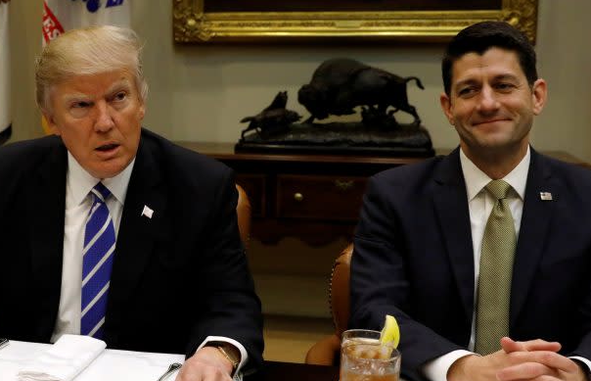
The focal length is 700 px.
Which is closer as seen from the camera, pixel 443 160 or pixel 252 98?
pixel 443 160

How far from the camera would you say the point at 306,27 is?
3693 mm

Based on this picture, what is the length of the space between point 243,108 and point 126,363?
2672 millimetres

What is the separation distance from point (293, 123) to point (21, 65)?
1.68 meters

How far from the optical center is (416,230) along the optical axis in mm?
1677

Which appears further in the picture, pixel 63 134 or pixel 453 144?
pixel 453 144

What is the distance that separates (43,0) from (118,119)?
2595 mm

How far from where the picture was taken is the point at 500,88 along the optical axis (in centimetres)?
167

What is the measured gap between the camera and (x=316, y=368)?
131cm

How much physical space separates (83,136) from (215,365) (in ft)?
2.17

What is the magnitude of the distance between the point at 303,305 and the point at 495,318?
2521 millimetres

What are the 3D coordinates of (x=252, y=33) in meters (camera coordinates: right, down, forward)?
(-0.23, -0.83, 3.73)

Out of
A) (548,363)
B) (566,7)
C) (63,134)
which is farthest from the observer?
(566,7)

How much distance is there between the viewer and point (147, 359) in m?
1.32

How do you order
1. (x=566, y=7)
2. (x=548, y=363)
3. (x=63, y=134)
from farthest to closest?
1. (x=566, y=7)
2. (x=63, y=134)
3. (x=548, y=363)

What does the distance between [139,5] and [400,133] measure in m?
1.65

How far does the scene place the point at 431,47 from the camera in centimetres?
366

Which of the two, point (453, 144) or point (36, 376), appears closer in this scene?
point (36, 376)

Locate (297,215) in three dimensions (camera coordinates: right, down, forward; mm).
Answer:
(12, 121, 3315)

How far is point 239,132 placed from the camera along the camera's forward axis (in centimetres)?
388

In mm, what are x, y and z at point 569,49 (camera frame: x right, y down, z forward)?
(1412, -725, 3596)

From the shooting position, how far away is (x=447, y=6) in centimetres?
358

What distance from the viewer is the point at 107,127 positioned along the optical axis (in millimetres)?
1564
